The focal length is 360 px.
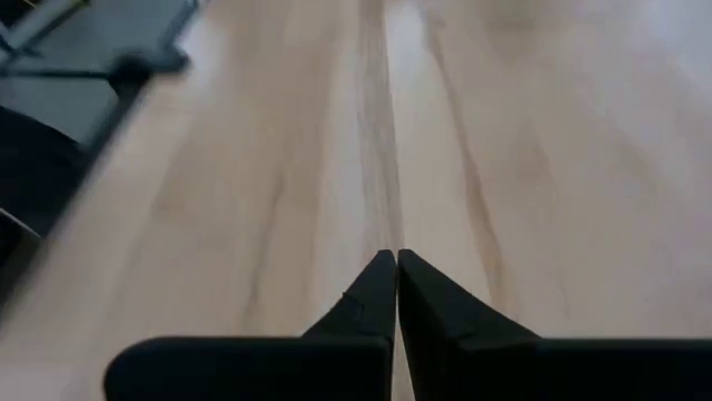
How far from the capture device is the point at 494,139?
23.2cm

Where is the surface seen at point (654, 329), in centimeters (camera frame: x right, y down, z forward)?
(12.8, 5.4, 15.4)

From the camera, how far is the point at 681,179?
0.686 feet

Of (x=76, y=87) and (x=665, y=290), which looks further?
(x=76, y=87)

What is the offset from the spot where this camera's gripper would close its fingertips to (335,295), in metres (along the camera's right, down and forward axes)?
(-0.021, 0.024, 0.055)

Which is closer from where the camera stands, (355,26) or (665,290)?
(665,290)

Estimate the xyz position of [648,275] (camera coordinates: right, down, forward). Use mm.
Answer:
(138, 35, 170)

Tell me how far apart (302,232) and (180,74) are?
0.187 meters

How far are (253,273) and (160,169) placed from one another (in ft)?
0.319

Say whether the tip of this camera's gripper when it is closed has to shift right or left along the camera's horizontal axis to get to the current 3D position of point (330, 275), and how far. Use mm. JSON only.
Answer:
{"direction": "left", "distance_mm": 23}

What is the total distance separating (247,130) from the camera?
0.238 m

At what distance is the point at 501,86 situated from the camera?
0.270m

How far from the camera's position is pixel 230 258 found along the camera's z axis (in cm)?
17.6

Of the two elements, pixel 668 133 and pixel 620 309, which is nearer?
pixel 620 309

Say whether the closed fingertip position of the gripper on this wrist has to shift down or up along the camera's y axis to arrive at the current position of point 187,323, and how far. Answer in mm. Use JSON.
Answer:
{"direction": "down", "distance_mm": 34}

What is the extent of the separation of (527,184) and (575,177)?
0.030m

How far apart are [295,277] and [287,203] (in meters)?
0.046

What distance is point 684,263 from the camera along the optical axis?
174mm

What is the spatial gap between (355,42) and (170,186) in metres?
0.198

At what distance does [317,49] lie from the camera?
30.6 centimetres

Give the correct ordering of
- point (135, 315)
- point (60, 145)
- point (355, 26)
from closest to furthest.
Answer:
1. point (135, 315)
2. point (60, 145)
3. point (355, 26)

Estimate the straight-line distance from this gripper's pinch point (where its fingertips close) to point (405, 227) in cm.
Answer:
8.0

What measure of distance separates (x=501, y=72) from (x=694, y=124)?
0.431 ft

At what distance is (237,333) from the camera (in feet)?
0.502

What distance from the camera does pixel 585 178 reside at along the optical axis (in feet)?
0.689

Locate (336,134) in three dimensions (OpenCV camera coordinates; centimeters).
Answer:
(-1.4, -4.4, 23.5)

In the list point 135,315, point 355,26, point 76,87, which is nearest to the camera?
point 135,315
